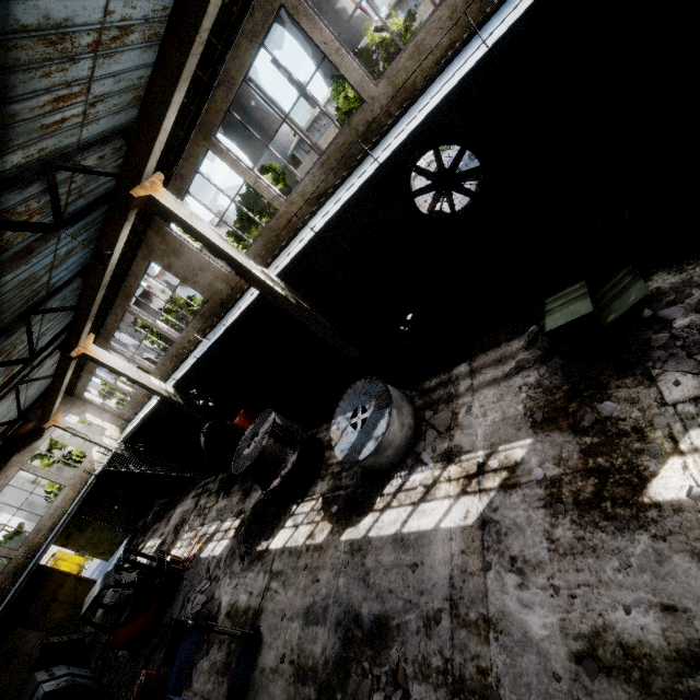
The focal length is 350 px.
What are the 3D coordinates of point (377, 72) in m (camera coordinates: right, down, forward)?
(1.59, -15.84, 20.00)

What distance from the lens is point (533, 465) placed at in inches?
216

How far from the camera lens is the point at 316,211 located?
11141 millimetres

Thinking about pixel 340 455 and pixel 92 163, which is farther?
pixel 92 163

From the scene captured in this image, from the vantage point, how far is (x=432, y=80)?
8234 millimetres

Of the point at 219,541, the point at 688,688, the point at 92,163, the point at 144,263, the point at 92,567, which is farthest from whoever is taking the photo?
the point at 92,567

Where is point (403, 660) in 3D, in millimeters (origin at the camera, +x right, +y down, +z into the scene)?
(802, 4689, 5293)

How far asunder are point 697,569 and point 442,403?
4.64m

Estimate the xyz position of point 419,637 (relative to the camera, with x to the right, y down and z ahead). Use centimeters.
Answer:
(105, 435, 530)

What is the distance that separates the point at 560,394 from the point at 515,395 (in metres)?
0.80

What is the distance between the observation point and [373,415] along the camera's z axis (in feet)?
25.5

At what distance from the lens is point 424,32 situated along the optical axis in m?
7.66

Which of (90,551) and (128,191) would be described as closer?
(128,191)

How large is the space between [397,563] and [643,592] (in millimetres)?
3665

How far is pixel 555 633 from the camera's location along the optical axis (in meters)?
4.14

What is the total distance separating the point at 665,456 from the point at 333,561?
248 inches

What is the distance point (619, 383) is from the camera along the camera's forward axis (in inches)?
205

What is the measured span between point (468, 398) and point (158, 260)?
12.9 meters

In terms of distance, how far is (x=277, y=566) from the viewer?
9047 mm

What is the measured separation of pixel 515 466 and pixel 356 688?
14.3 ft

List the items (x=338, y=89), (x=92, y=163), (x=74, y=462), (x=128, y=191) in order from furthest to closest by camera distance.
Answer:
1. (x=74, y=462)
2. (x=338, y=89)
3. (x=92, y=163)
4. (x=128, y=191)

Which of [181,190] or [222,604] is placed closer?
[222,604]

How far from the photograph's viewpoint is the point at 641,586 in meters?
3.82
